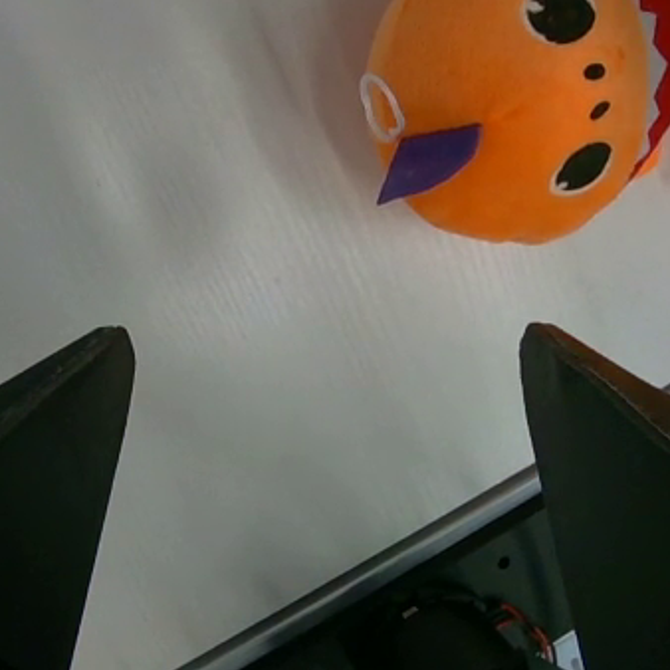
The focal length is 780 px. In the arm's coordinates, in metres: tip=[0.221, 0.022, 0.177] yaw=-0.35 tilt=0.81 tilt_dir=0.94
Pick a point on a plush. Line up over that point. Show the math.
Plush: pixel (540, 56)
Spot straight below the gripper: (212, 255)
Offset right in the picture ≈ 0.092 m
Offset up in the picture ≈ 0.069 m
Picture right, in the arm's axes = (cos(yaw), sin(yaw)) = (cos(-0.35), sin(-0.35)) = (0.939, -0.343)
Picture up, in the arm's axes = (-sin(yaw), cos(yaw)) = (0.343, 0.939)
Move = offset right · picture right + offset up · picture up = 0.092 · (0.939, -0.343) + 0.069 · (0.343, 0.939) = (0.110, 0.033) m
Target = tip + move = (0.221, 0.022) + (0.110, 0.033) = (0.331, 0.055) m
Distance to move = √(0.110² + 0.033²) = 0.115 m
Already lined up (within 0.02 m)? 0.115 ≥ 0.02, so no
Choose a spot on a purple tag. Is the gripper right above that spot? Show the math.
Purple tag: pixel (431, 157)
Spot straight below the gripper: (212, 255)
Offset right in the picture ≈ 0.060 m
Offset up in the picture ≈ 0.037 m
Picture right, in the arm's axes = (cos(yaw), sin(yaw)) = (cos(-0.35), sin(-0.35)) = (0.939, -0.343)
Picture up, in the arm's axes = (-sin(yaw), cos(yaw)) = (0.343, 0.939)
Move = offset right · picture right + offset up · picture up = 0.060 · (0.939, -0.343) + 0.037 · (0.343, 0.939) = (0.069, 0.014) m
Target = tip + move = (0.221, 0.022) + (0.069, 0.014) = (0.290, 0.036) m
Distance to move = √(0.069² + 0.014²) = 0.070 m
Lined up (within 0.02 m)? 0.070 ≥ 0.02, so no
